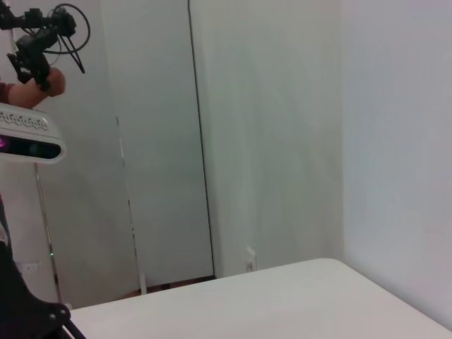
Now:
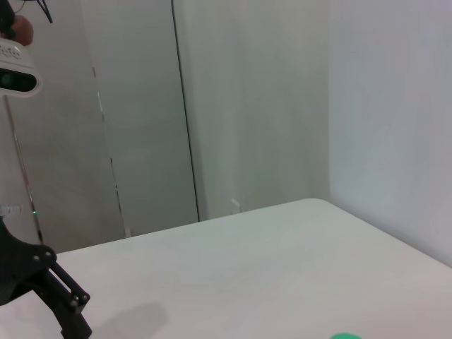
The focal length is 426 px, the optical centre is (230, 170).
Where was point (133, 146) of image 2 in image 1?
[152, 192]
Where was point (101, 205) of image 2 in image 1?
[117, 249]
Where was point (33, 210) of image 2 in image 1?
[51, 252]
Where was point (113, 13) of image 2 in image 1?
[138, 67]
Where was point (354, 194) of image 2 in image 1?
[367, 256]
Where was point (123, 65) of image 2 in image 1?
[146, 114]
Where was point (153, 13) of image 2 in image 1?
[176, 66]
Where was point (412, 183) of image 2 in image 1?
[423, 249]
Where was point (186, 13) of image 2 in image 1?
[207, 68]
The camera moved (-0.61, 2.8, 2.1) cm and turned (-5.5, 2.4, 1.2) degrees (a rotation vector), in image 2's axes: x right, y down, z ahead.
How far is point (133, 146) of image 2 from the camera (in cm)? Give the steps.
Same point in image 1: (152, 192)
Lens distortion: small
Without the rotation = (152, 192) rotated by (5.5, -2.4, -1.2) degrees = (133, 153)
Shift in y = 153 - 146 = 7 px, too small to triangulate
Depth by eye: about 200.8 cm
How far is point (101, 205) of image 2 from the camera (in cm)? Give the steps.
Same point in image 1: (117, 249)
Lens distortion: small
Without the rotation = (117, 249) rotated by (5.5, -2.4, -1.2) degrees = (101, 211)
Shift in y = 211 - 205 = 6 px, too small to triangulate
Depth by eye: about 203.9 cm
